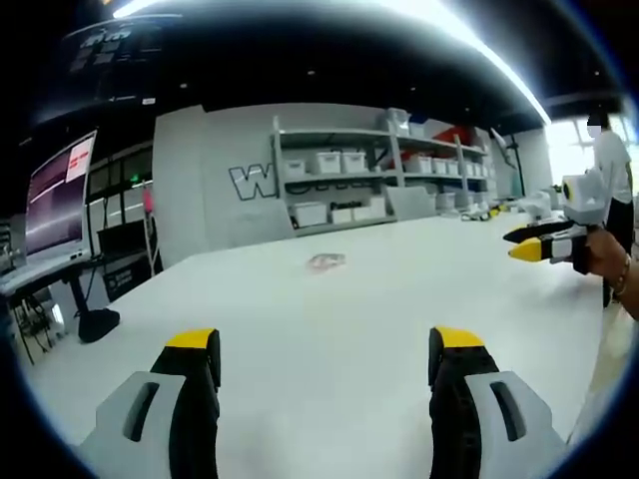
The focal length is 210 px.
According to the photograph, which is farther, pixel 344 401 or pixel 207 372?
pixel 344 401

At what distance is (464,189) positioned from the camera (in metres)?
3.015

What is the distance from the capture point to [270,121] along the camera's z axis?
2.596 m

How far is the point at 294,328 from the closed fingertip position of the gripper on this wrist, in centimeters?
13.0

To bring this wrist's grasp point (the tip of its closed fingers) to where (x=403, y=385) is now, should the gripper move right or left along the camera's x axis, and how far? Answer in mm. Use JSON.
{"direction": "right", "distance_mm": 63}

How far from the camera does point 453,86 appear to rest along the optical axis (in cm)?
242.3

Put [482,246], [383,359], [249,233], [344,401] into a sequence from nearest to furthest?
[344,401] → [383,359] → [482,246] → [249,233]

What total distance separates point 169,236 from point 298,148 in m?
2.164

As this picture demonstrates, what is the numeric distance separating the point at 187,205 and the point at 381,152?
288.0 cm

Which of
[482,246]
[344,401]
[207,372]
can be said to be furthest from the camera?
[482,246]

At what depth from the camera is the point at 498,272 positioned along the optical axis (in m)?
0.283

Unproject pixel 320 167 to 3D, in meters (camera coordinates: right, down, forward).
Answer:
(-0.038, -0.830, 2.297)

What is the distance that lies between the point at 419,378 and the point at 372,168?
120.27 inches

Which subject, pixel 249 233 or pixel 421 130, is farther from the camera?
pixel 421 130

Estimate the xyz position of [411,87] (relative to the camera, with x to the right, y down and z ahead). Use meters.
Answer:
(1.467, -2.570, 2.635)

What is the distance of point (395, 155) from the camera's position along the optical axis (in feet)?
8.185

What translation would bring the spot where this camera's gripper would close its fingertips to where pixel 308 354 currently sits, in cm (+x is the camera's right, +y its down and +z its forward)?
(-1.3, 6.0, 5.9)

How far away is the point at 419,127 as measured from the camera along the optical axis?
270.5cm

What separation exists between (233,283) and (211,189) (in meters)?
2.543

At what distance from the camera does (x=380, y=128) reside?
2797mm

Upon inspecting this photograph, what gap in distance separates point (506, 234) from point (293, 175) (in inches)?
87.29

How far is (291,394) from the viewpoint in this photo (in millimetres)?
130

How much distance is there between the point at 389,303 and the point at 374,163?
2966mm

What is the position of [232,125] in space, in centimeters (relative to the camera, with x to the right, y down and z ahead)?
(-129.4, -162.0, 245.2)

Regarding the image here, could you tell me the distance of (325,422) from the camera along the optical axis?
101 mm

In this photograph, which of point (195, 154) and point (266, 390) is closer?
point (266, 390)

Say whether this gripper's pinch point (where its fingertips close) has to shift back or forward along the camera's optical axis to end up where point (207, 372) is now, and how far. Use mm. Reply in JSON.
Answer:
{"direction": "back", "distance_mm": 61}
